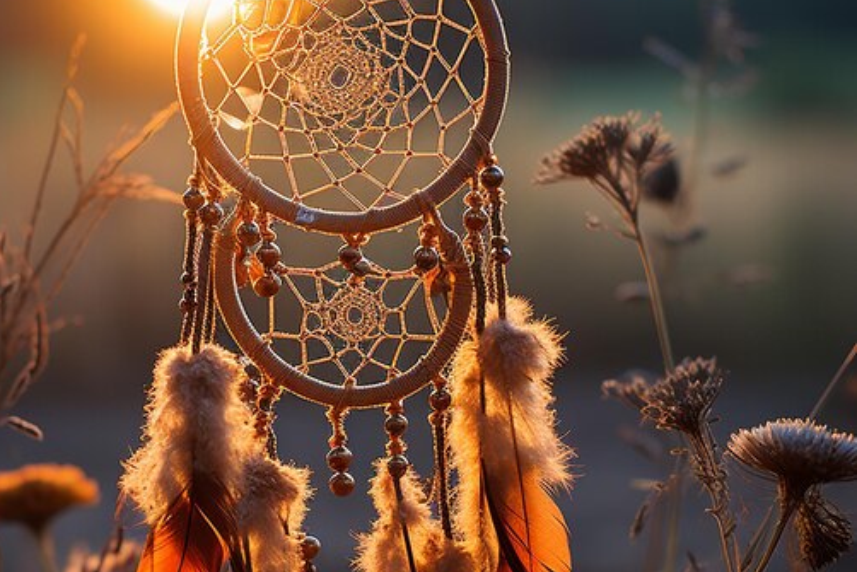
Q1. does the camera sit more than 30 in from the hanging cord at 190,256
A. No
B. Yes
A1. B

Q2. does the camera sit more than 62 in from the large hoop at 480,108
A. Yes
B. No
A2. B

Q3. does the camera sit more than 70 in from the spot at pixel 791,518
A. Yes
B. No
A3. B

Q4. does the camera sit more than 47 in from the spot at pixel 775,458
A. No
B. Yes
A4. A

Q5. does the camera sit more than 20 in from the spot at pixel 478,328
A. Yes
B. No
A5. A

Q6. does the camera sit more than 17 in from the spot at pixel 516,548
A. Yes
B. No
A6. A

